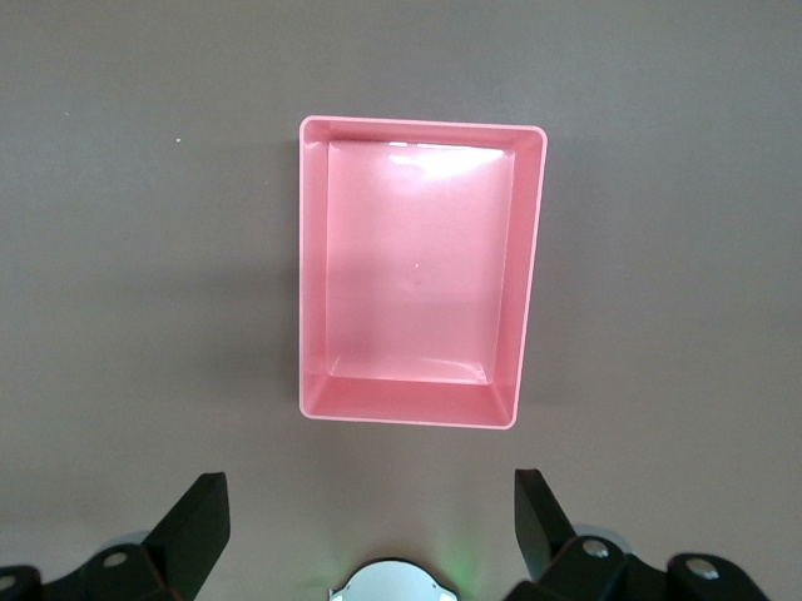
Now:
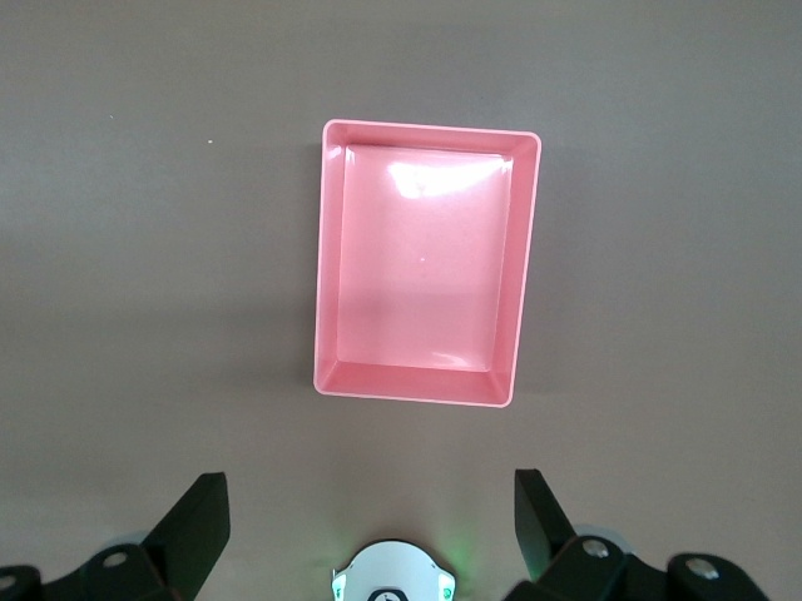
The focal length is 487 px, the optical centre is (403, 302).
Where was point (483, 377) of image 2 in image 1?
[484, 392]
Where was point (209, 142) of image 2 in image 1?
[177, 140]
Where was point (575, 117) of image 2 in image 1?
[584, 104]
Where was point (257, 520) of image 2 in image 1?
[248, 541]
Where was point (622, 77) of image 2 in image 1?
[637, 57]
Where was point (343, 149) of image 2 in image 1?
[325, 146]
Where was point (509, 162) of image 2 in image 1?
[511, 156]
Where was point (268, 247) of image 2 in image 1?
[247, 255]
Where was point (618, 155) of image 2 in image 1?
[632, 147]
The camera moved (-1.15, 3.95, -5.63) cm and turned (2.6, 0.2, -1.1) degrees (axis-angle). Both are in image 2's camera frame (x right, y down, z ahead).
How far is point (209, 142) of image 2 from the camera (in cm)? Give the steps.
Same point in image 1: (177, 140)
Lens distortion: small
Corrected for the turn = (177, 140) rotated by (-2.6, -0.2, 1.1) degrees = (181, 160)
Disparity in x = 181 - 209 = -28 px
Pixels from centre = 181 - 403 = -222 px
Depth = (focal length × move right - pixels from centre × move ahead) / disparity = (487 × (-1.15) - (-222) × (-5.63)) / (-28) = (-560.05 - 1249.86) / (-28) = -1809.91 / (-28) = 64.6 cm
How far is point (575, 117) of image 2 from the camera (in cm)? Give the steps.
Same point in image 1: (584, 104)
Lens distortion: small
Corrected for the turn = (584, 104) rotated by (-2.6, -0.2, 1.1) degrees = (583, 133)
Disparity in y = 133 - 117 = 16 px
Pixels from centre = 133 - 302 = -169 px
Depth = (focal length × move down - pixels from centre × move ahead) / disparity = (487 × 3.95 - (-169) × (-5.63)) / 16 = (1923.65 - 951.47) / 16 = 972.18 / 16 = 60.8 cm
